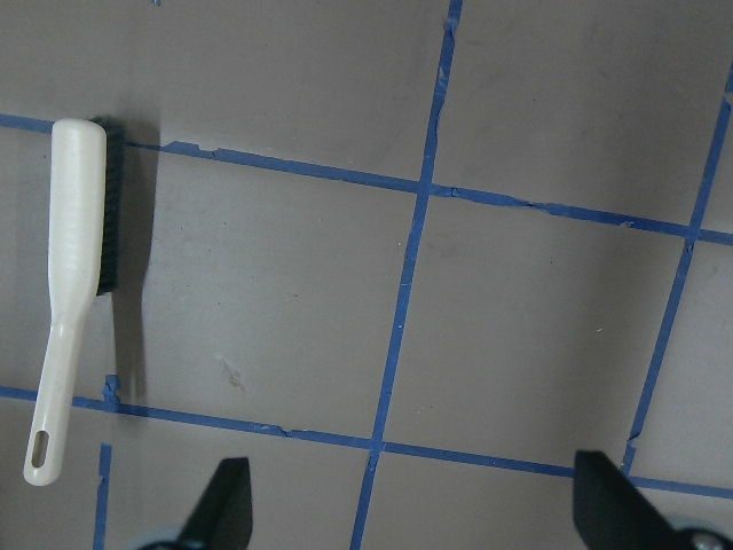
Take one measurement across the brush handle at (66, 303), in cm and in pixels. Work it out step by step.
Physical size ≈ 27.8 cm
Edge pixels: (52, 482), (82, 120)
Size in the image = √((82 - 52)² + (482 - 120)²) = 363 px
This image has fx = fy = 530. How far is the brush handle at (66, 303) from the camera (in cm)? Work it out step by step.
Depth = focal length × physical size / size in the image = 530 × 27.8 / 363 = 40.6 cm
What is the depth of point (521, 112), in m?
0.437
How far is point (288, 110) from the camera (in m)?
0.434
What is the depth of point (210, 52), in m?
0.425
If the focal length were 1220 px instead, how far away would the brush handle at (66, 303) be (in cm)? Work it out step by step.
Depth = focal length × physical size / size in the image = 1220 × 27.8 / 363 = 93.4 cm
